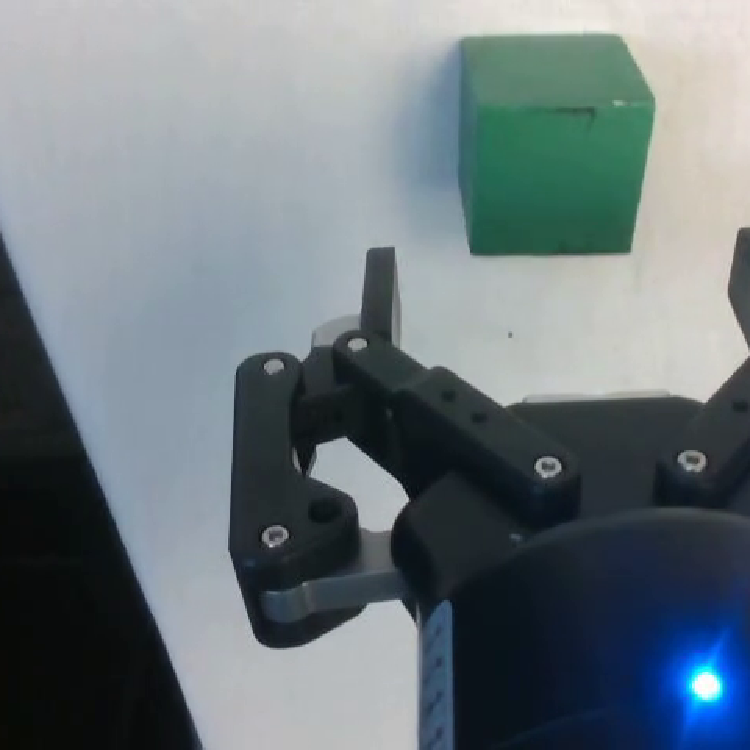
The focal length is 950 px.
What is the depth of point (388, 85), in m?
0.304
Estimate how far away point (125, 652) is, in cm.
135.6
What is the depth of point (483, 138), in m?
0.261
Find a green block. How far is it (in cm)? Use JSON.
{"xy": [549, 144], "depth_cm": 26.3}
